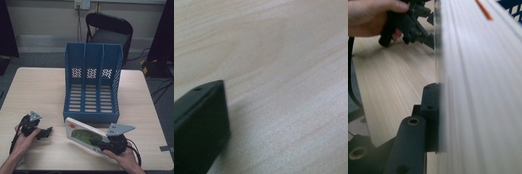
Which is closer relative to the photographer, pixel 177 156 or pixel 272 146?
pixel 177 156

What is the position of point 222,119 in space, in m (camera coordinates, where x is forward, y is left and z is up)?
(0.086, 0.013, -0.012)

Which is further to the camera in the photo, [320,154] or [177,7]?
[177,7]

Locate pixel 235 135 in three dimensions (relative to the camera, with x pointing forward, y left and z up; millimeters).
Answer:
(102, 10, -21)

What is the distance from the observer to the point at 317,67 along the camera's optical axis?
0.108 meters

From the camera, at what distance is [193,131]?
0.231ft

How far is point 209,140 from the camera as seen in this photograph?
0.079m

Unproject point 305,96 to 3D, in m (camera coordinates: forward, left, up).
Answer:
(0.103, -0.021, -0.004)

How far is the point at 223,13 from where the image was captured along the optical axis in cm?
13.3

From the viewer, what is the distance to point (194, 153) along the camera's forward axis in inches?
2.80

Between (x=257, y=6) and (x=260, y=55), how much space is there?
0.110 feet

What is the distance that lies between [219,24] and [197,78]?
3.4 cm

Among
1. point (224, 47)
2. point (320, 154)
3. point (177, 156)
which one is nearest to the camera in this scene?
point (177, 156)

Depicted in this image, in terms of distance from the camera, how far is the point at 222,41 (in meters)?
0.125

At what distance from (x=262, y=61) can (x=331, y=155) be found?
0.056 meters

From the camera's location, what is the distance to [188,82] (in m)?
0.118

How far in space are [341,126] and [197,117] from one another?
2.28 inches

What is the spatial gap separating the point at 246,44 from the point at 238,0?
0.108ft

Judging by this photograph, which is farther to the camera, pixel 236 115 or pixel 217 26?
pixel 217 26

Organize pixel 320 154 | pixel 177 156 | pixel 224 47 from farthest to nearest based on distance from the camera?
pixel 224 47 > pixel 320 154 > pixel 177 156

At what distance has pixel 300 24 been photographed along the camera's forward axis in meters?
0.121

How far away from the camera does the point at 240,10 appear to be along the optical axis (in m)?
0.132
